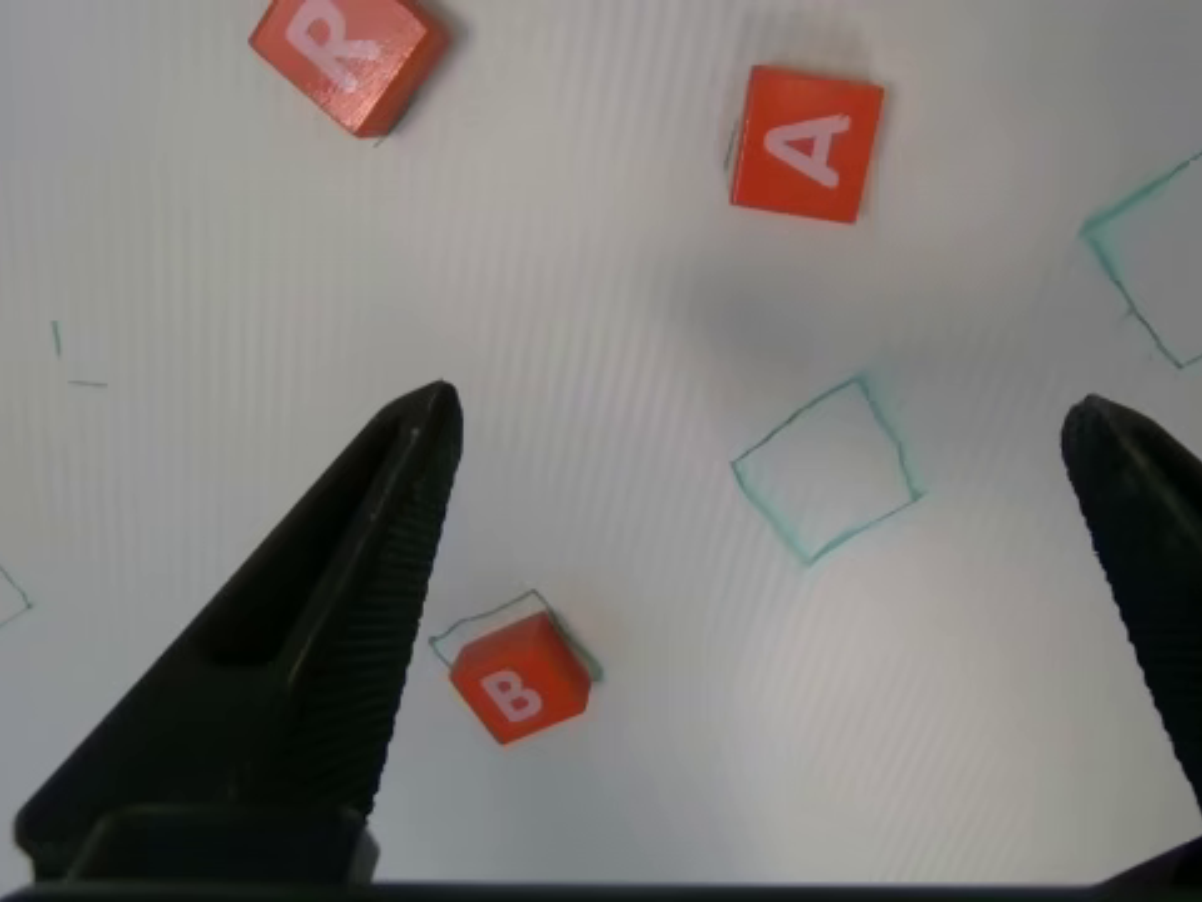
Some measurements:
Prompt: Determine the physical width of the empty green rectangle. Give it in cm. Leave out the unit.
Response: 4.3

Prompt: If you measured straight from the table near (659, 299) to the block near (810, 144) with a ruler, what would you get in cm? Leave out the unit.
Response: 5.4

